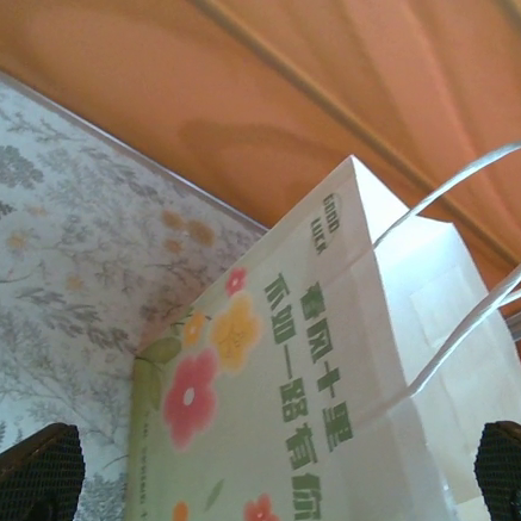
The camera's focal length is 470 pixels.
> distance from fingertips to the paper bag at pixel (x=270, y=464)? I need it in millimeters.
Around 145 mm.
